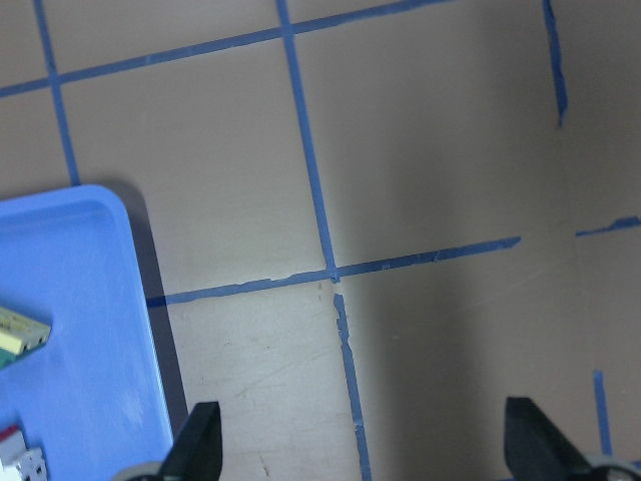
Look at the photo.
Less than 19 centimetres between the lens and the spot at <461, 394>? No.
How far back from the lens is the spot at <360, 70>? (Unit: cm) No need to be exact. Somewhere near 42 centimetres.
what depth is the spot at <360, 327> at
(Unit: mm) Close to 445 millimetres.
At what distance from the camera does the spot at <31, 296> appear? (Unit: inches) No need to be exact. Close to 18 inches.
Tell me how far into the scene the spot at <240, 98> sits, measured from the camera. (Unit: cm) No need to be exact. I'd say 43 centimetres.
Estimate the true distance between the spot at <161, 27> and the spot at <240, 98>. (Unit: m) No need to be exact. About 0.10 metres.
